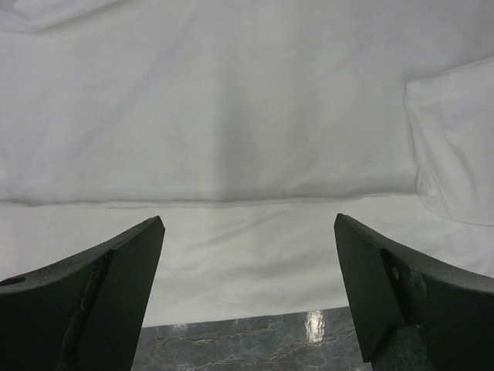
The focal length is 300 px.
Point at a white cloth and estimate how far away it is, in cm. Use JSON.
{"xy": [450, 106], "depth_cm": 27.9}
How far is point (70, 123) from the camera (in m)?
0.27
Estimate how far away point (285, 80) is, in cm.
27.6
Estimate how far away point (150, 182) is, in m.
0.28
